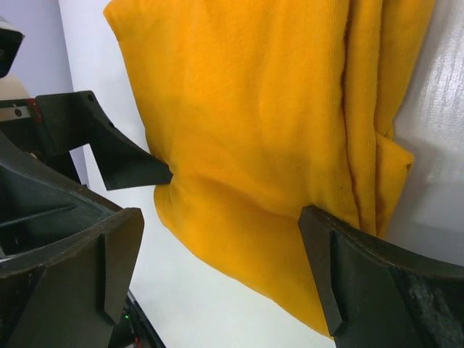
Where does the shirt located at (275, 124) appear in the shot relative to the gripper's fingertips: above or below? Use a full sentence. In the shot, the shirt located at (275, 124) is above the gripper's fingertips.
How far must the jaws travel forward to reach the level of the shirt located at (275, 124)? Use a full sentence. Only counting the approach direction, the shirt located at (275, 124) is forward of the fingertip plane by 2.9 centimetres.
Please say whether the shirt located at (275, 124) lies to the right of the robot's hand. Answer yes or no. Yes
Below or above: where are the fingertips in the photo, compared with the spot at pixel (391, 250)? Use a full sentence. In the photo, the fingertips are above the spot at pixel (391, 250).
